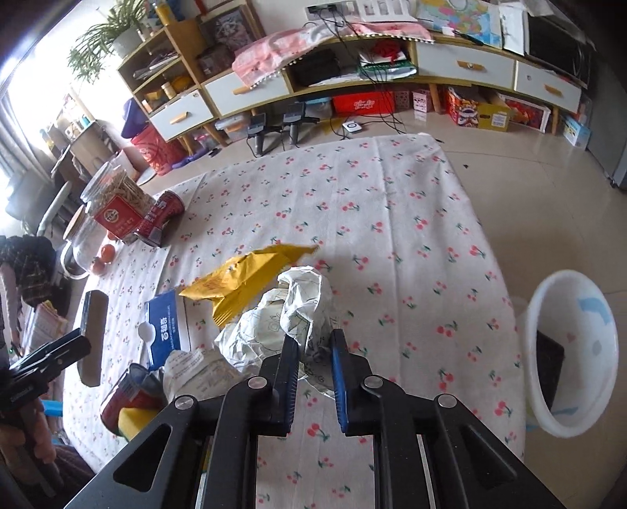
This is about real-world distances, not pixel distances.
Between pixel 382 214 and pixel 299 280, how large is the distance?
0.514 feet

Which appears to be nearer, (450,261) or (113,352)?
(450,261)

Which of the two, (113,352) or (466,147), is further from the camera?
(466,147)

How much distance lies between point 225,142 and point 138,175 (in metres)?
1.01

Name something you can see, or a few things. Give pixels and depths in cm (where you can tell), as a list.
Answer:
- printed slip (203,372): 19.2 cm
- white bin (568,352)
- crumpled white paper (290,316): 11.2 cm

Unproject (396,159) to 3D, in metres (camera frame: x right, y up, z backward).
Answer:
(0.106, 0.151, -0.277)

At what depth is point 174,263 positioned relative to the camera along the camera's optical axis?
0.30 meters

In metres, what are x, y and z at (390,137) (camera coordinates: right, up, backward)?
(0.112, 0.205, -0.304)

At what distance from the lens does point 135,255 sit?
344 millimetres

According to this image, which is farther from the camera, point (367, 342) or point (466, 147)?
point (466, 147)

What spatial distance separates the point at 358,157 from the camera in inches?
11.64

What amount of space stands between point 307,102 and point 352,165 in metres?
0.87

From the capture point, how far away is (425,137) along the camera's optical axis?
29.8 centimetres

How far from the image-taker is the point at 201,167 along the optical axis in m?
1.11

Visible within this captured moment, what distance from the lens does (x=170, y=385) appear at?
7.13 inches

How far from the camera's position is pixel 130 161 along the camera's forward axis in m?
1.37

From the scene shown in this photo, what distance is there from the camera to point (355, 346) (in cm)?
19.0

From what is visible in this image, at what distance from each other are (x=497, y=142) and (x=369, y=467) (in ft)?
3.75
